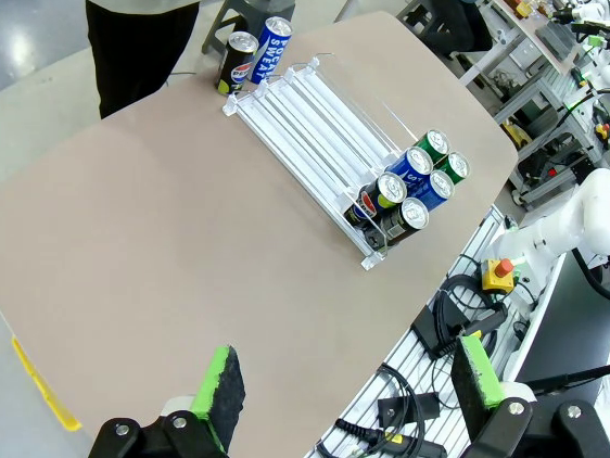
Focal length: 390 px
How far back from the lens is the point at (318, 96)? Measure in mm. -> Around 762mm.
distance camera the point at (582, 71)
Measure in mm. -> Around 2091mm.
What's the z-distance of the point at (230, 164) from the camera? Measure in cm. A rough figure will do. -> Around 63cm.
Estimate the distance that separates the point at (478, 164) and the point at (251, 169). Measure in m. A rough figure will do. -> Around 0.59m.
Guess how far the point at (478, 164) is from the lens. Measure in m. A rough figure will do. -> Around 0.91m.
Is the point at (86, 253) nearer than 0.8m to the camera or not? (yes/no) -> Yes.
